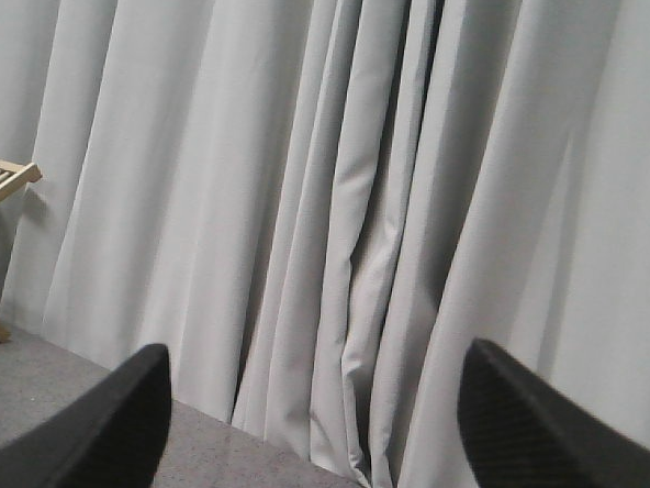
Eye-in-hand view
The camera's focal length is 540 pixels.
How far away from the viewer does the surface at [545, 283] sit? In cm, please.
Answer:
57.4 centimetres or so.
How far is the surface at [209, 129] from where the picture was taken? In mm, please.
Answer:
756 millimetres, roughly.
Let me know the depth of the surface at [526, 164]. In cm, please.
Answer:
Maybe 55.6 centimetres.
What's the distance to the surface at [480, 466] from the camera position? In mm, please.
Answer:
Around 106 millimetres.
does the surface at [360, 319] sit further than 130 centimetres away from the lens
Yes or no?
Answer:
no
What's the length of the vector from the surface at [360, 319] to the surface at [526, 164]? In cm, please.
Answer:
Looks like 24.1 centimetres.
